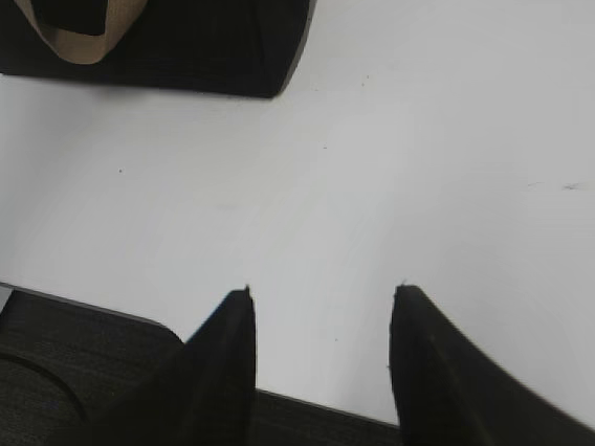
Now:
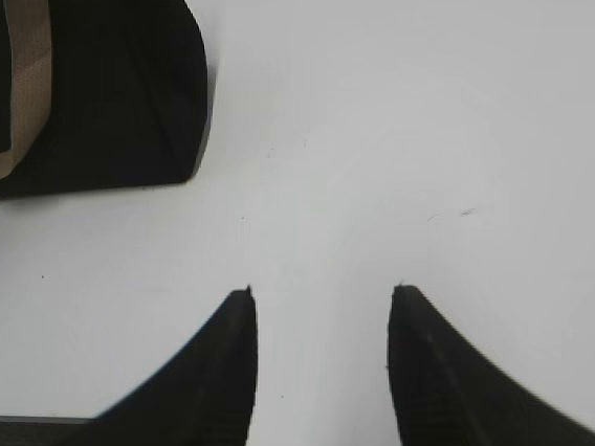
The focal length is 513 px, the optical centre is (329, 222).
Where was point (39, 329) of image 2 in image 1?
[112, 222]
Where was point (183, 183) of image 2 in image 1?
[269, 99]
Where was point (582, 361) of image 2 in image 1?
out of view
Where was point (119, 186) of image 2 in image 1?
[205, 91]
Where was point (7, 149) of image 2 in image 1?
[101, 33]
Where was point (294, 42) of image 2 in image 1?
out of view
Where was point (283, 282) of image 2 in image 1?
[355, 224]
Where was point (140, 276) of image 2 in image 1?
[214, 190]
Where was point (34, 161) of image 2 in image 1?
[124, 50]
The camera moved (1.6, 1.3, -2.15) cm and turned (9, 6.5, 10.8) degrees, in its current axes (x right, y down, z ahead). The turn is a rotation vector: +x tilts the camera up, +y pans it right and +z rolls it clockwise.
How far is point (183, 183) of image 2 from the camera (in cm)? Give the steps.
Match in image 1: (269, 99)
Lens distortion: small
With the camera's turn undone = (269, 99) rotated by (-9, -6.5, -10.8) degrees = (197, 198)
Disparity in y = 198 - 183 = 15 px
Pixels from centre = 198 - 222 = -24 px
Depth = (focal length · move down - pixels from centre · move ahead) / disparity = (513 · 1.3 - (-24) · (-2.15)) / 15 = (666.9 - 51.6) / 15 = 615.3 / 15 = 41.0 cm
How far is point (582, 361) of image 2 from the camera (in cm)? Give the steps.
Match in image 1: out of view, so can't triangulate
Depth ≈ 31.0 cm
